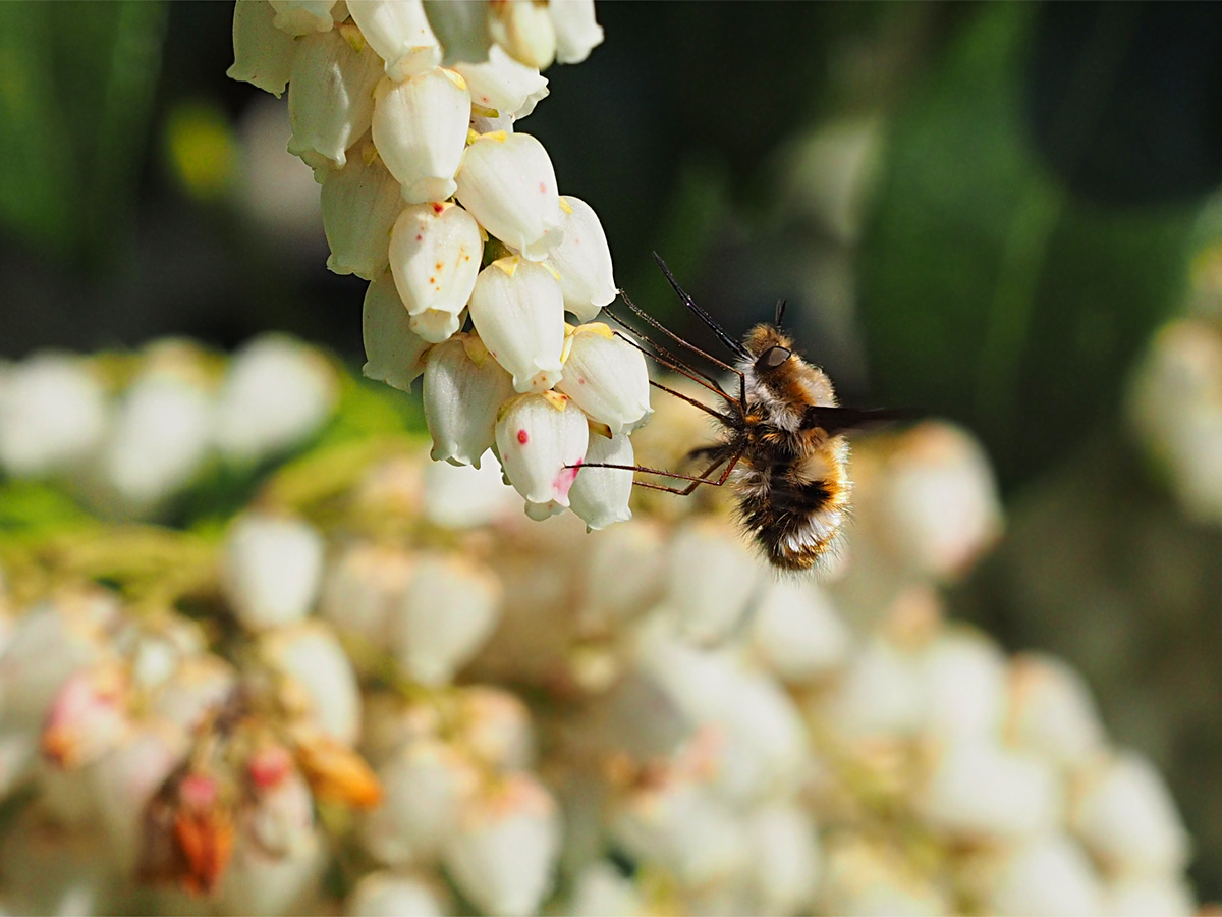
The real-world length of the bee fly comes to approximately 2.0 centimeters.
